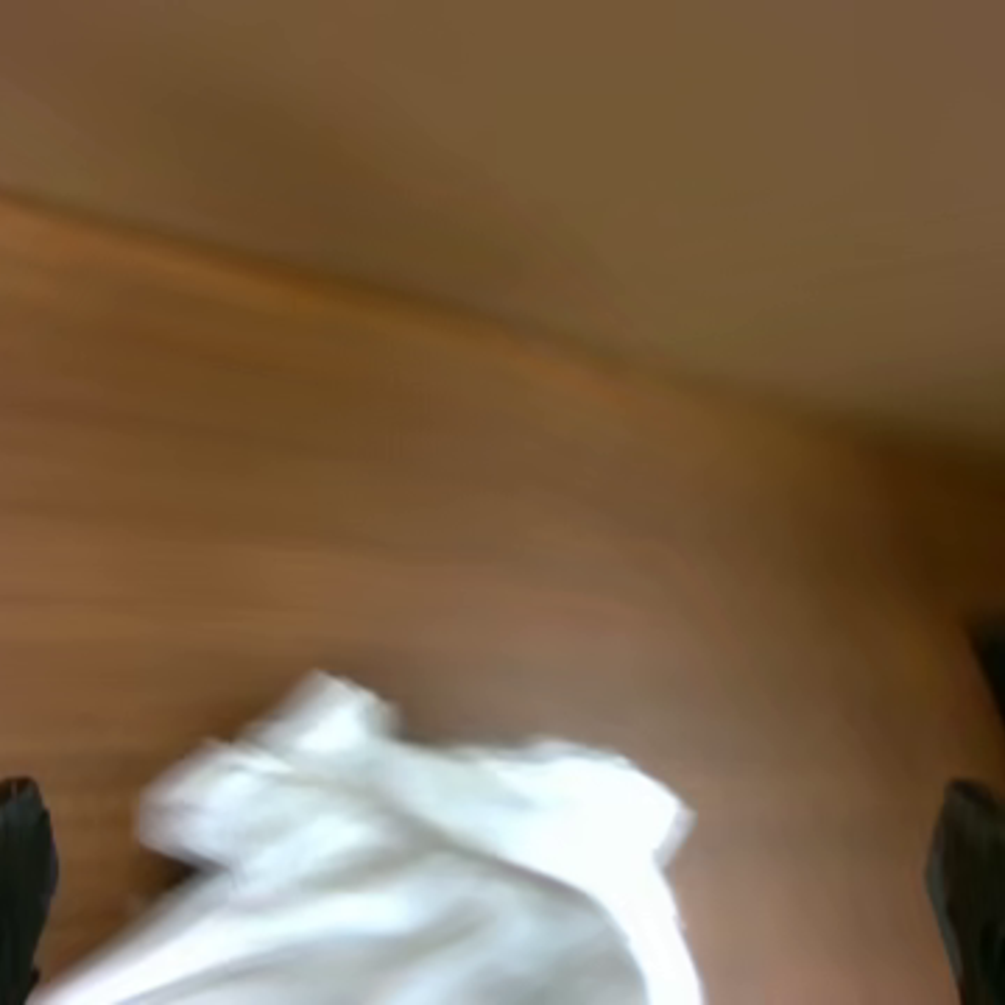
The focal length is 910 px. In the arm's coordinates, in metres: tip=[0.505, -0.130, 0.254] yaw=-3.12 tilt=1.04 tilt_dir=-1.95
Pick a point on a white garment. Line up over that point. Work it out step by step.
White garment: at (445, 877)
Going straight down, the gripper lands at: (46, 905)
Offset right in the image ≈ 0.148 m
Offset up in the image ≈ 0.016 m
Image right, in the arm's axes = (cos(yaw), sin(yaw)) = (cos(-3.12), sin(-3.12)) = (-1.000, -0.022)
Image up, in the arm's axes = (-sin(yaw), cos(yaw)) = (0.022, -1.000)
Move = offset right × image right + offset up × image up = 0.148 × (-1.000, -0.022) + 0.016 × (0.022, -1.000) = (-0.148, -0.019) m
Target = tip + move = (0.505, -0.130) + (-0.148, -0.019) = (0.357, -0.149) m
Length of the move = √((-0.148)² + (-0.019)²) = 0.149 m
Lined up before moving (within 0.02 m)? 0.149 ≥ 0.02, so no
